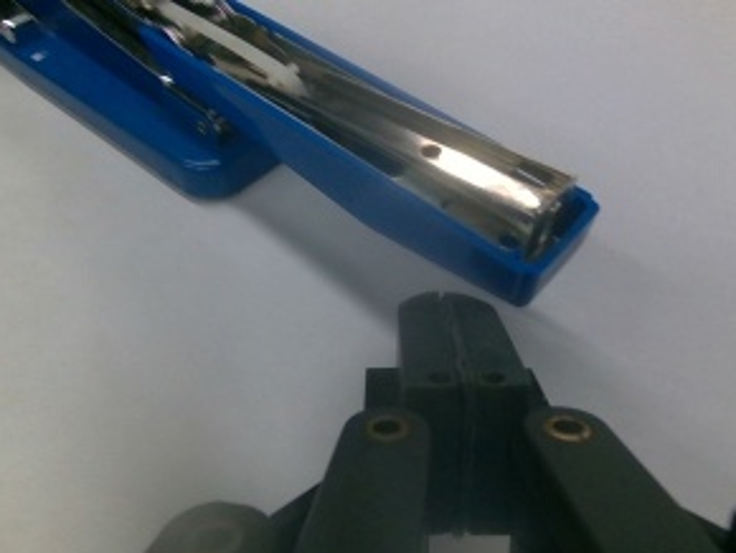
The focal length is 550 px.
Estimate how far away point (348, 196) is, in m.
0.118
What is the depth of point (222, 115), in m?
0.136
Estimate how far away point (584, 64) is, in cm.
18.5
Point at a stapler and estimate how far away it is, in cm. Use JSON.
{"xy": [204, 87], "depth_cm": 13.2}
